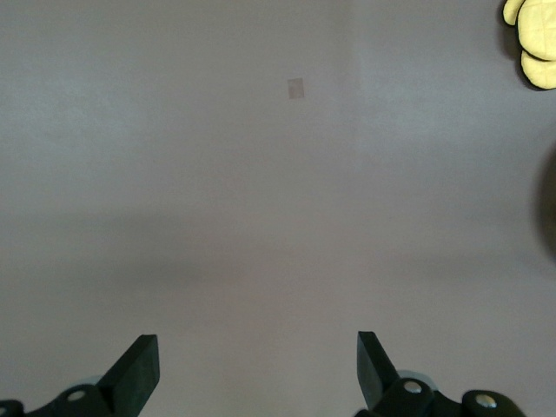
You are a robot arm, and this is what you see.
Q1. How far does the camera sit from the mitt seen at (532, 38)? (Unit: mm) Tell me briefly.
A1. Roughly 490 mm from the viewpoint.

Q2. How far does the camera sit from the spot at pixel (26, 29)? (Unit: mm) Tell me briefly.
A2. Roughly 501 mm from the viewpoint.

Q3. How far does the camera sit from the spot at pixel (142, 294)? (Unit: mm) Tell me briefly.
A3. Roughly 575 mm from the viewpoint.

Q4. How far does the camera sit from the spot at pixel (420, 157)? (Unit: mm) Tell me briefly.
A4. Roughly 545 mm from the viewpoint.

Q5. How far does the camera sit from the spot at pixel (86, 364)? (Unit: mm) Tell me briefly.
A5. Roughly 594 mm from the viewpoint.

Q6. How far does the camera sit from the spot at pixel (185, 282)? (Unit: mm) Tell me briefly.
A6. Roughly 572 mm from the viewpoint.

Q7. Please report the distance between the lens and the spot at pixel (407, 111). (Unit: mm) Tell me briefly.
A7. Approximately 533 mm.

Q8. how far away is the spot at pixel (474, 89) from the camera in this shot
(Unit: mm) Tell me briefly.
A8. Maybe 529 mm.

